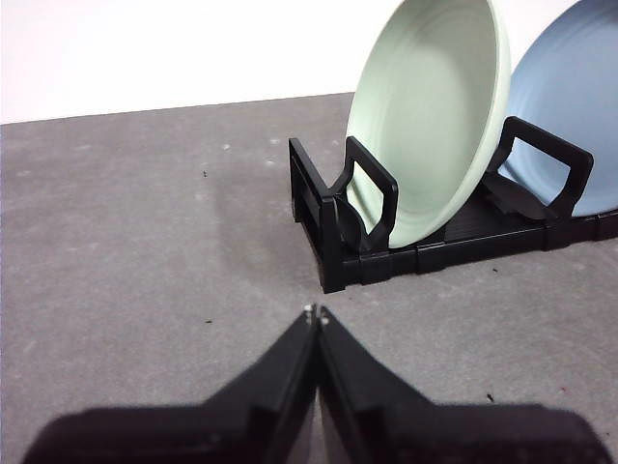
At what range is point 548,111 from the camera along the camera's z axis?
41.3 cm

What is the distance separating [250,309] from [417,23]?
0.258m

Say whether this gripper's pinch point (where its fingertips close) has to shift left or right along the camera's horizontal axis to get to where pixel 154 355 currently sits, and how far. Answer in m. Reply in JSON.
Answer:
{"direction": "left", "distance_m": 0.103}

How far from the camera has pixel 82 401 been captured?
249mm

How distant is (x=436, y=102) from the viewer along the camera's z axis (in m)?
0.333

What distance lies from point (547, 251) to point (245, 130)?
415 millimetres

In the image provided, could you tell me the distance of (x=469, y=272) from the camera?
0.340m

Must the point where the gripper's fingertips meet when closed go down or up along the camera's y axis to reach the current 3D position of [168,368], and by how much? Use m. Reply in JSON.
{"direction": "down", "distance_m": 0.053}

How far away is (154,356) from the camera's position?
0.906ft

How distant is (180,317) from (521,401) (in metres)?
0.219

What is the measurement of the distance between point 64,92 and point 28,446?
59.2 cm

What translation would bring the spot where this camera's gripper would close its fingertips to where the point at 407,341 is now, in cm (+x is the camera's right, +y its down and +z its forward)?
(5.8, 4.0, 15.9)

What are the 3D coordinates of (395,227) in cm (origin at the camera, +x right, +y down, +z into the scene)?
(5.9, -0.4, 32.9)

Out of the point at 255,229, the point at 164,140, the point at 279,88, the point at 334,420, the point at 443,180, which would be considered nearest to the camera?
the point at 334,420

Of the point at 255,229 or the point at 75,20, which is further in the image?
the point at 75,20

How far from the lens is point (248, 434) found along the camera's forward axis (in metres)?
0.054

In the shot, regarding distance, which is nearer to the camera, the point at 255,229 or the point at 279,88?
the point at 255,229

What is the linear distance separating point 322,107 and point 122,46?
1.016 ft

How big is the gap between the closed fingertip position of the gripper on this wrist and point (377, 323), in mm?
180

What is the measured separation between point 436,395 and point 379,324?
0.203ft

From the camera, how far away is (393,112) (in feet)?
1.262

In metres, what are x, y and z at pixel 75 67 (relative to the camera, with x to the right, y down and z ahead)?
(-0.357, -0.246, 0.654)

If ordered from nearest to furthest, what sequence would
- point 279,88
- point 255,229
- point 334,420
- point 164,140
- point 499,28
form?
point 334,420 < point 499,28 < point 255,229 < point 164,140 < point 279,88

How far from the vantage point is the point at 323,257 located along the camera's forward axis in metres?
0.313

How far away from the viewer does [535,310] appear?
0.302m

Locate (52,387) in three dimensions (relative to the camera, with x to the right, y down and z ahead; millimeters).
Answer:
(-155, 91, 258)

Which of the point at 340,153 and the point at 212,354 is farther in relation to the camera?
the point at 340,153
